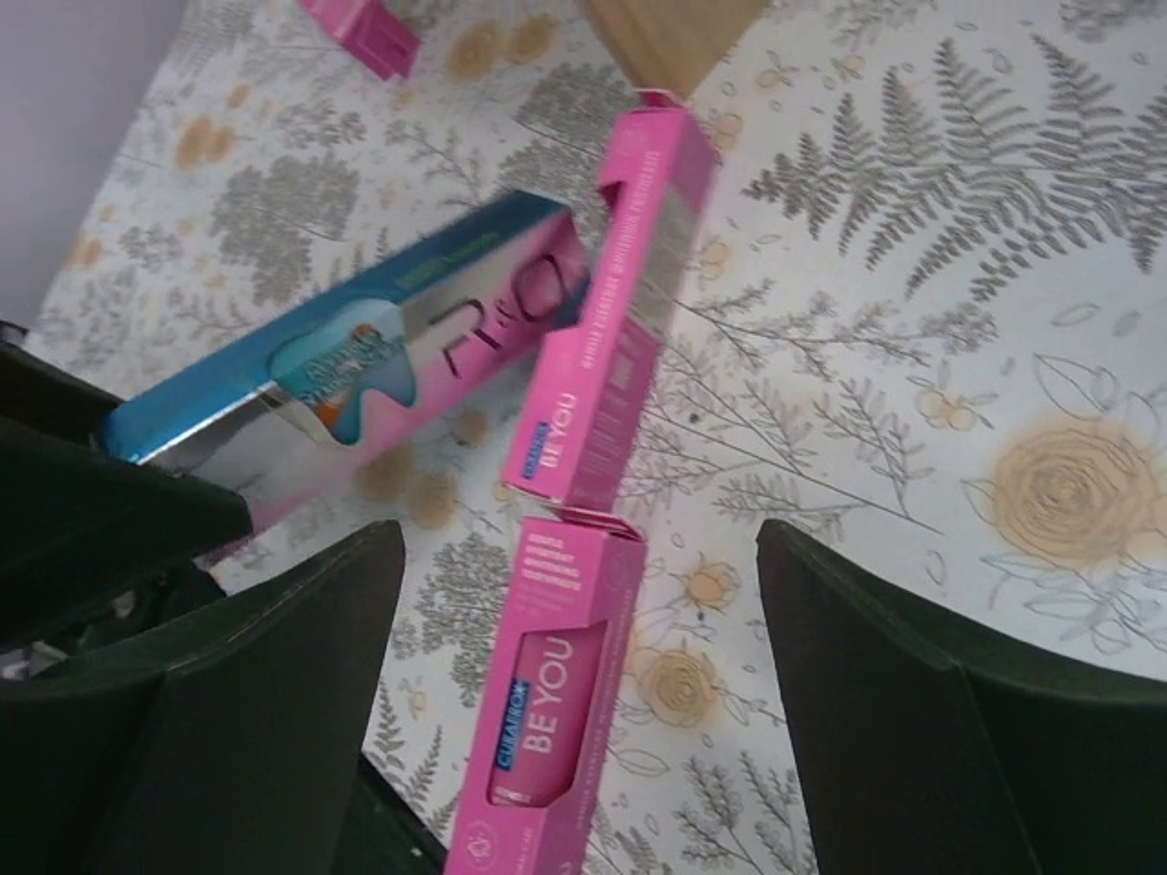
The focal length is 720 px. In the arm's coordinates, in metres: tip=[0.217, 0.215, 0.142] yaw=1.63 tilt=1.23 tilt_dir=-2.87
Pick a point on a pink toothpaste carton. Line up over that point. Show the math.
Pink toothpaste carton: at (361, 26)
Going straight down, the gripper lands at: (764, 591)
Offset right in the image ≈ -0.195 m
Offset up in the image ≈ 0.321 m
Image right, in the arm's axes = (cos(yaw), sin(yaw)) = (cos(1.63), sin(1.63)) = (-0.059, 0.998)
Image up, in the arm's axes = (-sin(yaw), cos(yaw)) = (-0.998, -0.059)
Move = offset right · image right + offset up · image up = -0.195 · (-0.059, 0.998) + 0.321 · (-0.998, -0.059) = (-0.309, -0.214) m
New position = tip + move = (0.217, 0.215) + (-0.309, -0.214) = (-0.092, 0.001) m
Distance to move = √((-0.309)² + (-0.214)²) = 0.376 m
Lined up before the move (within 0.02 m)? 0.376 ≥ 0.02, so no
